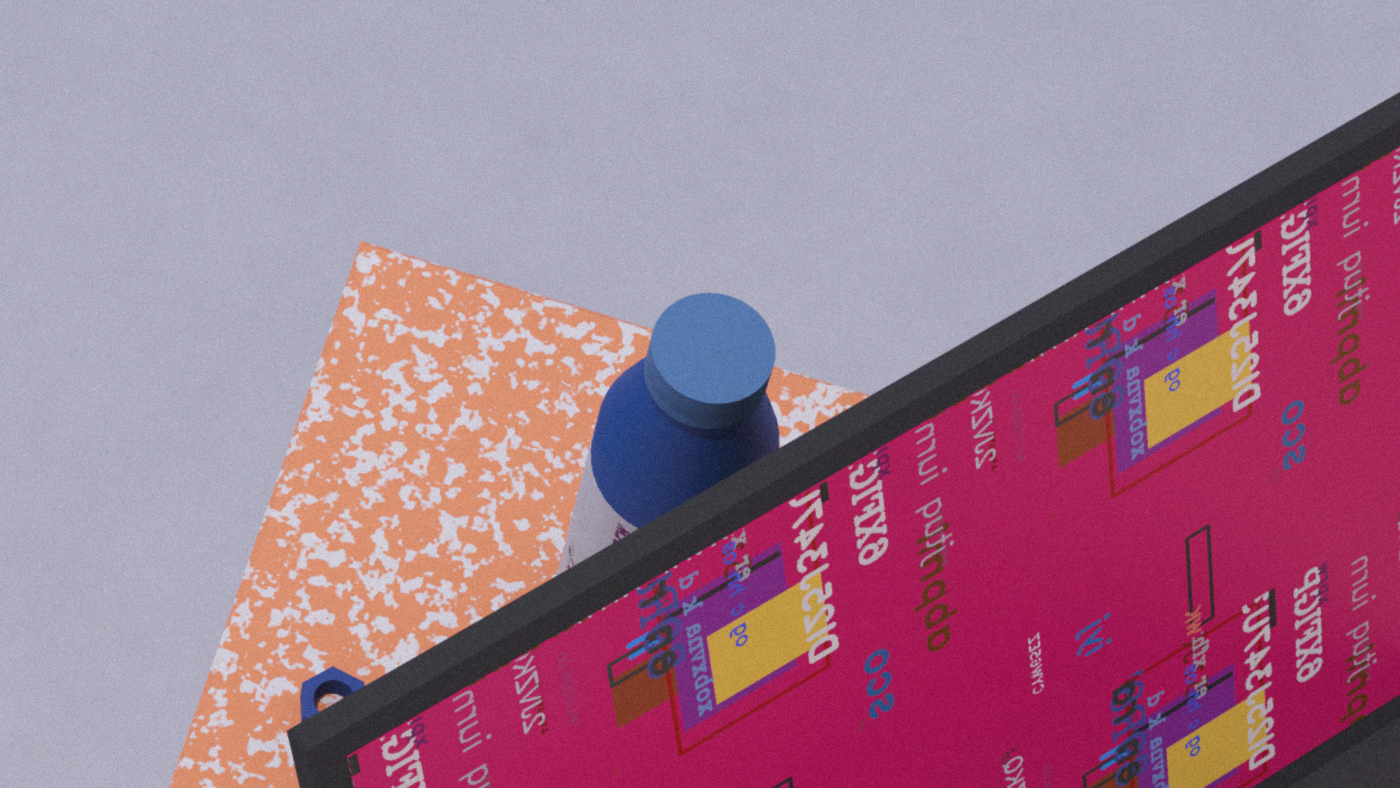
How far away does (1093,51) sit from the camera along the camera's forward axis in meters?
2.59

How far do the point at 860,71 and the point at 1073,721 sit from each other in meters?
1.32

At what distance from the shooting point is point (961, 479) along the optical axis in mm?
1195

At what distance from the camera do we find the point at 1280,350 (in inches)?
48.91

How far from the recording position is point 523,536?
1363 mm

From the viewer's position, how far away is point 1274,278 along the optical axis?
122.6 cm

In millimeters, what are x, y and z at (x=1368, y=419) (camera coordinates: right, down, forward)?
(165, 6, 1279)

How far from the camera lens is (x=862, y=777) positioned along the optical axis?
1.23 metres

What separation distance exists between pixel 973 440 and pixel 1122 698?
118 millimetres

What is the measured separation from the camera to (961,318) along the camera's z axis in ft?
8.23

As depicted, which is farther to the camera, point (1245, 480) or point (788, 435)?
point (788, 435)

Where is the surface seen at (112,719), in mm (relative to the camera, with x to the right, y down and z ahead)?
(-267, 148, 2350)

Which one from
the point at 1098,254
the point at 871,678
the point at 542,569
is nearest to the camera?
the point at 871,678

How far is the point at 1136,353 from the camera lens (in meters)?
1.21

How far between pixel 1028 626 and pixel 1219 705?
3.44 inches

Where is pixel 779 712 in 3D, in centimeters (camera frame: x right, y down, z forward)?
(1.8, 7.4, 120.0)

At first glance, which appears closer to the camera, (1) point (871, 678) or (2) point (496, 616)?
(2) point (496, 616)

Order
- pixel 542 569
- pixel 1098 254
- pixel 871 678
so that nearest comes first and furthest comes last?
pixel 871 678
pixel 542 569
pixel 1098 254

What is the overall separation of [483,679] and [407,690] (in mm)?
20

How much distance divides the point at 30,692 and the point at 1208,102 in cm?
66.8

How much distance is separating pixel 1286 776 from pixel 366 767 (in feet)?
1.03

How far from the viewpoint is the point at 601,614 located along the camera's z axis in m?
1.14
